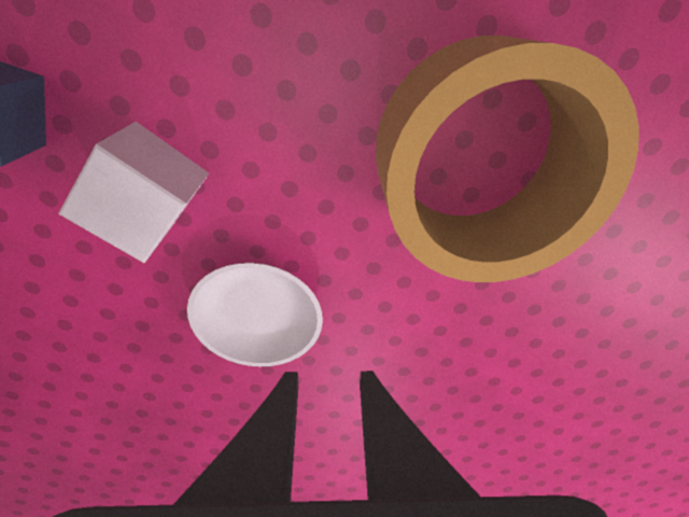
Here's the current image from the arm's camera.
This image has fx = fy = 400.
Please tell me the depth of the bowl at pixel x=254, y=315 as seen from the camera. 24.8 cm
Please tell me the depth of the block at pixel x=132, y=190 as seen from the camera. 16.6 cm
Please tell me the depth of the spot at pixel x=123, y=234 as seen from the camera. 17.7 cm
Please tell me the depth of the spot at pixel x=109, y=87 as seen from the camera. 18.1 cm
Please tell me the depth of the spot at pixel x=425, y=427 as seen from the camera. 31.8 cm
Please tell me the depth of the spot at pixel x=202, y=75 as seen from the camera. 18.0 cm
